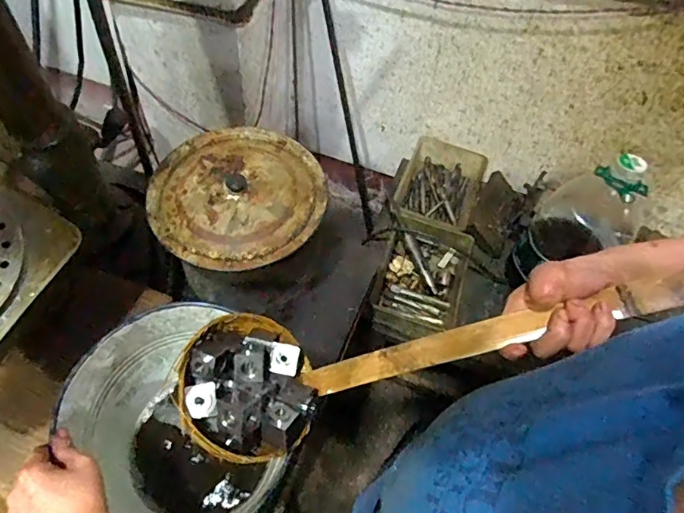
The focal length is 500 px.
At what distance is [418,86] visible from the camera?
1312 mm

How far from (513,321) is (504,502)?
0.190 meters

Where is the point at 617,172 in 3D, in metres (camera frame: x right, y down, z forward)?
(0.459, -0.140, 0.876)

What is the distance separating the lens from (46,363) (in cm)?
65.8

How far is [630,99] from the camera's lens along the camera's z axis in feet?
3.825

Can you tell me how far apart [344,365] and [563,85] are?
99.0 centimetres

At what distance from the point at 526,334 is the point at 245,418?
25.7 cm

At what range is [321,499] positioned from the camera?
125.1cm

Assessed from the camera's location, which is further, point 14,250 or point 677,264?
point 14,250

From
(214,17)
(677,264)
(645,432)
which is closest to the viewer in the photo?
(645,432)

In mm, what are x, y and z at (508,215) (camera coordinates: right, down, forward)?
(393, -98, 1222)

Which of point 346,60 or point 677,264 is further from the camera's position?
point 346,60

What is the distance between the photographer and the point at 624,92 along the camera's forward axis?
1.157 meters

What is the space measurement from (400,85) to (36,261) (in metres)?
1.038

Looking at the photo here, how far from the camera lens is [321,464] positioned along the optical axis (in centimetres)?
131.9

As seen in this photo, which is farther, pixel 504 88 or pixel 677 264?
pixel 504 88

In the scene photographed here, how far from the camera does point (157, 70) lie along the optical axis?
3.911 feet

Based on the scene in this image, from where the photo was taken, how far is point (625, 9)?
3.316 feet

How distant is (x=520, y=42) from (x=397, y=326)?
678 millimetres

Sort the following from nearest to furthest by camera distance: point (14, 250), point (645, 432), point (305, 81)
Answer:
point (645, 432)
point (14, 250)
point (305, 81)

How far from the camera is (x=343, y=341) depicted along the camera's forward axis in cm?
87.0

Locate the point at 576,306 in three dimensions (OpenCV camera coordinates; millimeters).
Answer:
(196, 42, 437)

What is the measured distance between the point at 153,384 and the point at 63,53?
157.5 cm
